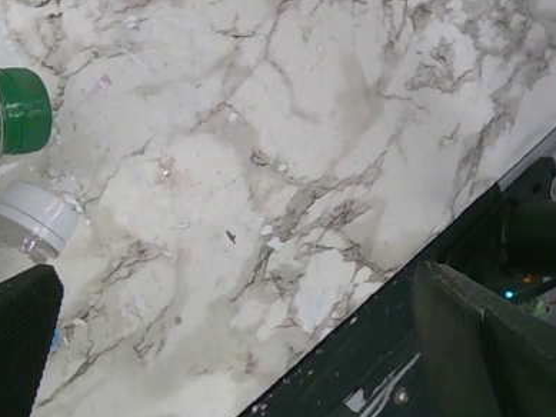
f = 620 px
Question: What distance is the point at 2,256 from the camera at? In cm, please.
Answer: The depth is 25.8 centimetres.

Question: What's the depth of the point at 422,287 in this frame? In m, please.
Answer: Depth: 0.146 metres.

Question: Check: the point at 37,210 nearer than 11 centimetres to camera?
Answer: Nope

